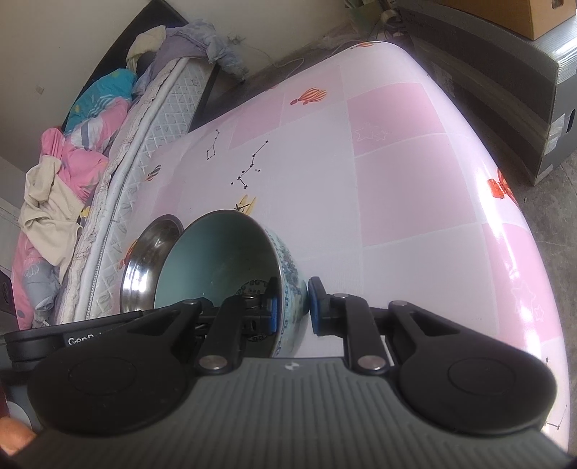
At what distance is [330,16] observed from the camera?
4.211ft

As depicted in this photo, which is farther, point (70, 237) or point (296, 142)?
point (70, 237)

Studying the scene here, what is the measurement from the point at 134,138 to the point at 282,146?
788mm

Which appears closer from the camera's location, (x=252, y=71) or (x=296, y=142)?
(x=296, y=142)

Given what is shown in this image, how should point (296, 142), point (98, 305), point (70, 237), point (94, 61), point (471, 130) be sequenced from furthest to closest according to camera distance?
1. point (94, 61)
2. point (70, 237)
3. point (98, 305)
4. point (296, 142)
5. point (471, 130)

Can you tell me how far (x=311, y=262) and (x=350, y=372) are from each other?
0.189 metres

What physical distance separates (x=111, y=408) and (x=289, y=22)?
5.923ft

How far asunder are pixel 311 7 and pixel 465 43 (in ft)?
3.935

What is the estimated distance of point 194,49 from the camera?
3.804ft

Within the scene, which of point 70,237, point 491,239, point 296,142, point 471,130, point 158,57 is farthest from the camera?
point 158,57

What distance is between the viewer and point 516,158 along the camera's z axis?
1.745 feet

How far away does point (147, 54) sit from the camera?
4.088 ft

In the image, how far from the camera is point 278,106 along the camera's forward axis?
395 millimetres

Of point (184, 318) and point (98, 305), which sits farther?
point (98, 305)

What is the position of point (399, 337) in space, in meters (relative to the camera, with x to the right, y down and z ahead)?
(0.033, 0.036, 0.073)

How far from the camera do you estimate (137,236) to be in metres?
0.472

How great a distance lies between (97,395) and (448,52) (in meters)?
0.859

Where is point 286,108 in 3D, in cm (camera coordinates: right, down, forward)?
(-0.8, -16.7, 38.1)

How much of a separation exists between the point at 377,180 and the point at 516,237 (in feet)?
0.449

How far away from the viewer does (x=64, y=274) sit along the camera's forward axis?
64.9 centimetres

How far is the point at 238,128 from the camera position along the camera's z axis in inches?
17.00

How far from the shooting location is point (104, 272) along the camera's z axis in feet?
2.147

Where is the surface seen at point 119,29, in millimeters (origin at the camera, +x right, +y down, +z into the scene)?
(-1171, -1292, 1192)
